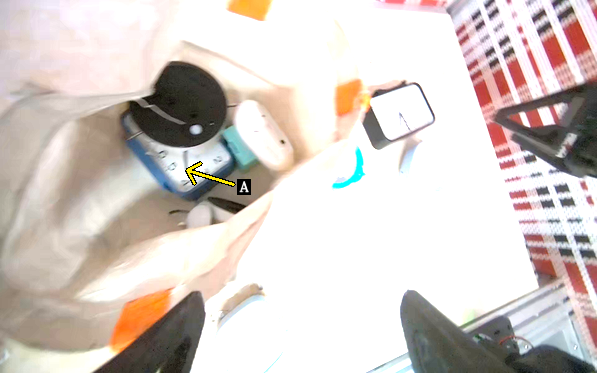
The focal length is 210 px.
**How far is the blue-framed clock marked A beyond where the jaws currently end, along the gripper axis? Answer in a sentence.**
Ignoring sideways offset, the blue-framed clock marked A is ahead of the fingertips along the approach axis by 22.9 centimetres.

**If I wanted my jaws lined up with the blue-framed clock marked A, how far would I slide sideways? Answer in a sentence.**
The arm's lateral step to align the jaws with the blue-framed clock marked A is 17.3 centimetres to the left.

